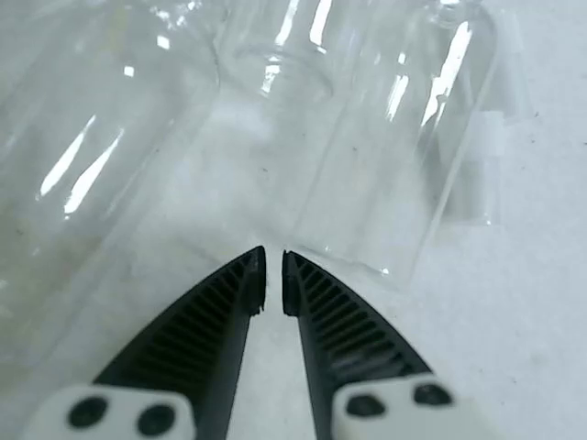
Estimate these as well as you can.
For my depth test, please say which of the bottle located at (385, 138) and the spot at pixel (568, 41) is the farther object. Tell me briefly.
Answer:
I'd go with the spot at pixel (568, 41).
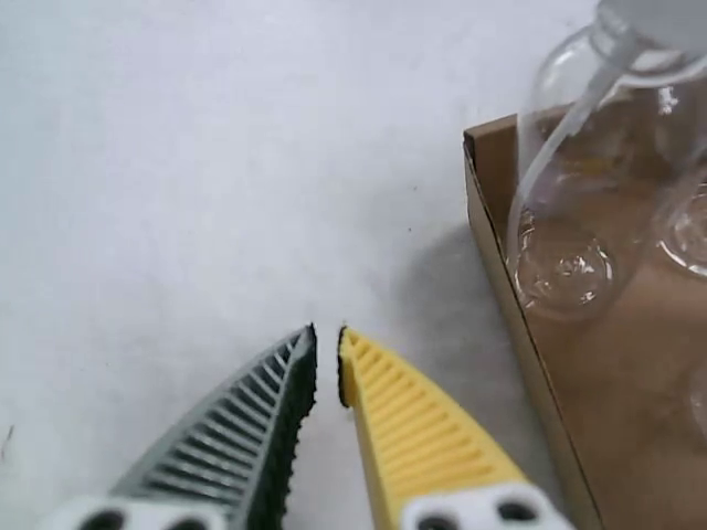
For my depth test, please say which of the spot at pixel (422, 193) and the spot at pixel (387, 425) is the farther object. Tell me briefly.
Answer:
I'd go with the spot at pixel (422, 193).
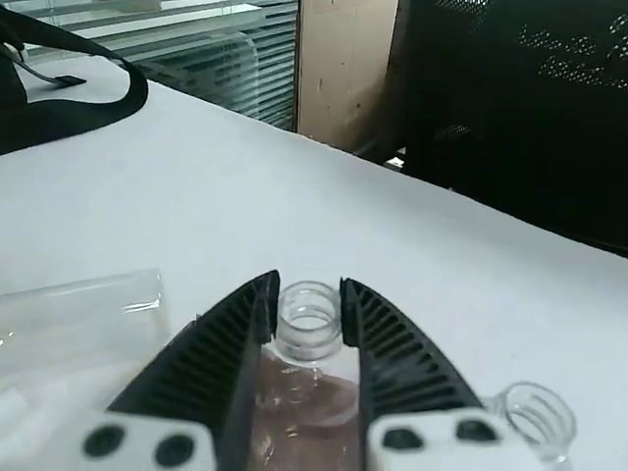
For my depth test, please say which of the spot at pixel (316, 50) and the spot at pixel (567, 62) is the farther object. Tell me briefly.
Answer:
I'd go with the spot at pixel (316, 50).
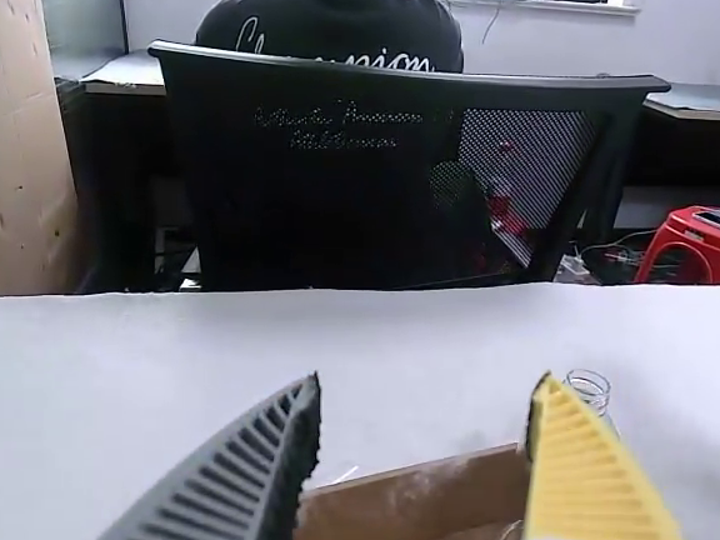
For my depth test, please say which of the spot at pixel (139, 90) and the spot at pixel (188, 353) is the farther object. Tell me briefly.
Answer:
I'd go with the spot at pixel (139, 90).
